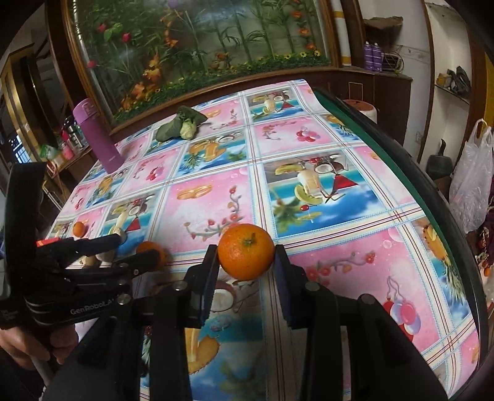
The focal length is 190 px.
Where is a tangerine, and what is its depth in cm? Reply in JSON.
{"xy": [246, 248], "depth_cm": 10.1}
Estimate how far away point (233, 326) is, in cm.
13.0
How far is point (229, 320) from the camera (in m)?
0.134
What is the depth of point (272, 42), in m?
0.922
